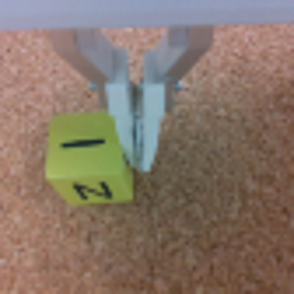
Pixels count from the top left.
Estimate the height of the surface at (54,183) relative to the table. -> 0.034 meters
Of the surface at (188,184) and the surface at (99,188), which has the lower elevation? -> The surface at (188,184)
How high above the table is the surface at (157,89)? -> 0.021 meters
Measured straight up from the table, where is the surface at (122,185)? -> 0.025 meters
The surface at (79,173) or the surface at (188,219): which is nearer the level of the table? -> The surface at (188,219)
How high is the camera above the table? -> 0.182 meters
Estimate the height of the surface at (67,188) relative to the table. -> 0.026 meters
